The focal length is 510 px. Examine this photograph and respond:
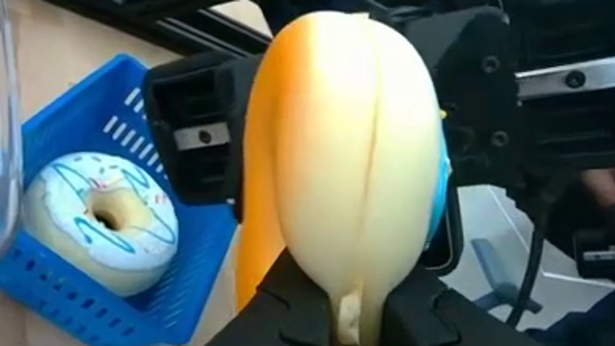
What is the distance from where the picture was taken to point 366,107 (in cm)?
8.6

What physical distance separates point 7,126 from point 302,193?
0.415 ft

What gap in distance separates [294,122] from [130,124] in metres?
0.261

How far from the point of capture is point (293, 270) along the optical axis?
8.1 cm

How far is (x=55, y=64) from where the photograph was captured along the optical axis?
342 millimetres

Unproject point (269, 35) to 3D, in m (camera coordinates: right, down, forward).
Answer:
(-0.045, -0.165, 0.602)

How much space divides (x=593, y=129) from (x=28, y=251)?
0.710 ft

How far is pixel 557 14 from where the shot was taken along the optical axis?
16.4 cm

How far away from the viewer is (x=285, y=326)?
0.064m

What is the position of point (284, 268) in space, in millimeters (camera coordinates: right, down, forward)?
(-4, 15, 82)

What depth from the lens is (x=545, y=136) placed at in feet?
0.587

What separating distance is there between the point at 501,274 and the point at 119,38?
0.733 metres

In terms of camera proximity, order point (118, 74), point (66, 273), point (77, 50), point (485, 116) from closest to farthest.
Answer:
point (485, 116), point (66, 273), point (118, 74), point (77, 50)

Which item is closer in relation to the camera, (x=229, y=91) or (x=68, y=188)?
(x=229, y=91)

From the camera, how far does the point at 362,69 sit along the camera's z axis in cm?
9.0

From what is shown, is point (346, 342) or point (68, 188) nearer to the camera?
point (346, 342)

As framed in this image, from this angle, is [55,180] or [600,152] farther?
[55,180]

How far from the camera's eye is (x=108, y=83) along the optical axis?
0.981 feet

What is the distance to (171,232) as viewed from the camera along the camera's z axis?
0.279m

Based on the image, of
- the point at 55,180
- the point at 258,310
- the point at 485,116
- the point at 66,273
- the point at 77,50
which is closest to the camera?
the point at 258,310

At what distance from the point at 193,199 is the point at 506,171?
13.1 centimetres

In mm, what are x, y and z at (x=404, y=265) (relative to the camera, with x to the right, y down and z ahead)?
(16, 15, 83)
